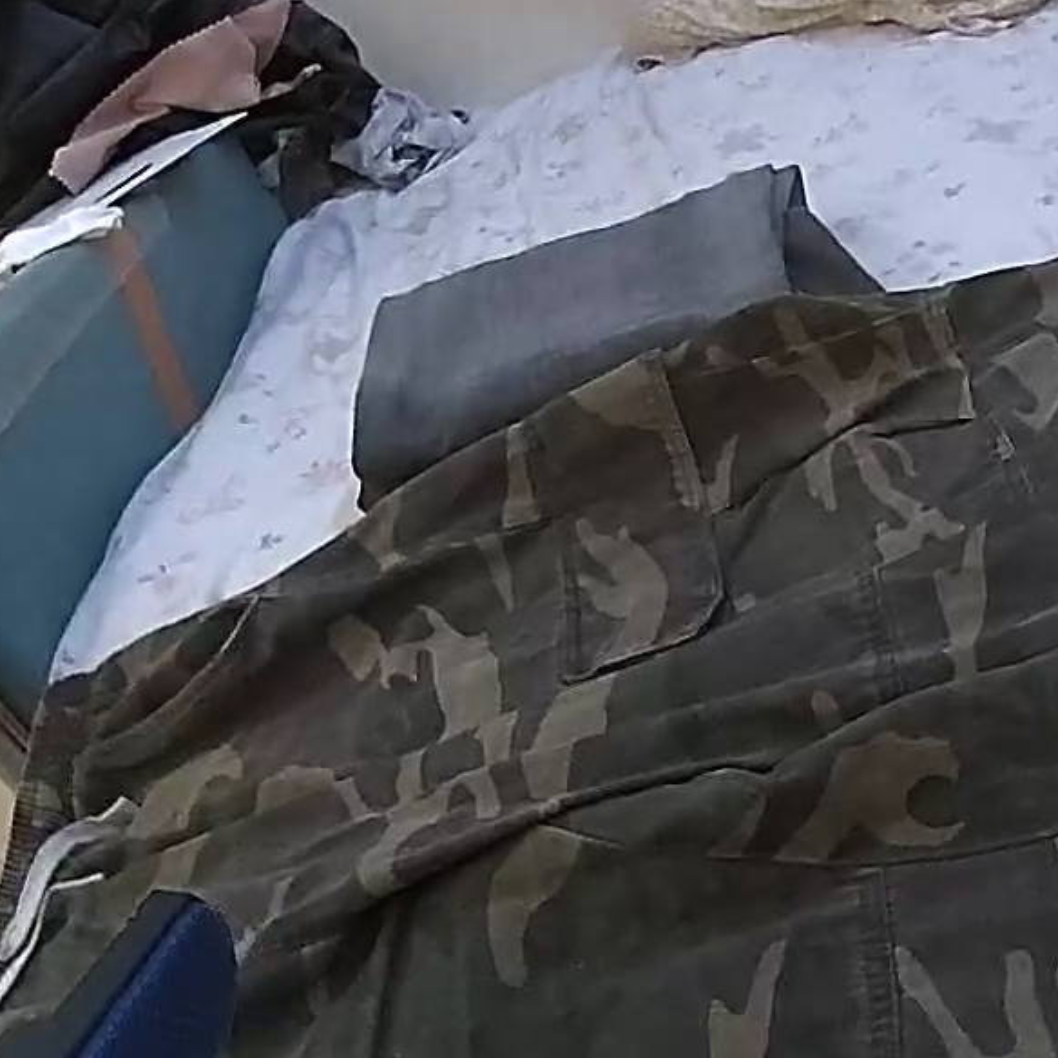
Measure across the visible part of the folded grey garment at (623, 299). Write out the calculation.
Real size ≈ 28.7 cm
Edges: (355, 408), (818, 221)
Apparent size = √((818 - 355)² + (408 - 221)²) = 499 px
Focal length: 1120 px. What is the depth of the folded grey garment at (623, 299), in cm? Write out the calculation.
Depth = focal length × real size / apparent size = 1120 × 28.7 / 499 = 64.4 cm
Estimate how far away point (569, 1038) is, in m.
0.337
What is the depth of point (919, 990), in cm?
31.3
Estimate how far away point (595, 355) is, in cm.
57.9
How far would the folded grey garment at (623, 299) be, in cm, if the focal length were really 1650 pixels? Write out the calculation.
Depth = focal length × real size / apparent size = 1650 × 28.7 / 499 = 94.9 cm
